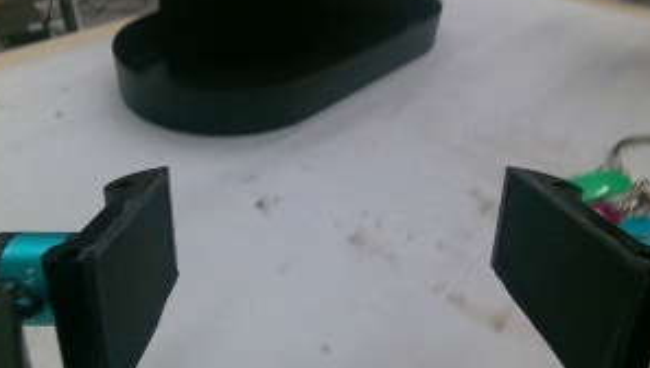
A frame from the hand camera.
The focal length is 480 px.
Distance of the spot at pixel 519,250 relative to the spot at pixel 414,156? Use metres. 0.184 meters.
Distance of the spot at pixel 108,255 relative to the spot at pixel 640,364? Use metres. 0.081 meters.
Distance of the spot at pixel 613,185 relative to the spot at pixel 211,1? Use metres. 0.263 meters.
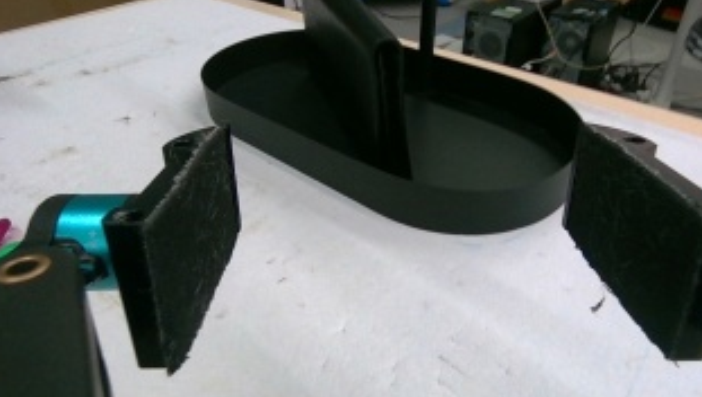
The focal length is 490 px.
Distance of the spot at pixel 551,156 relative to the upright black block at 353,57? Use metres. 0.148 meters.
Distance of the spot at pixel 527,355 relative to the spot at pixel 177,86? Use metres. 0.356 meters.
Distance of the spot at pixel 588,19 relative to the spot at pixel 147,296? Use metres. 1.737 meters.
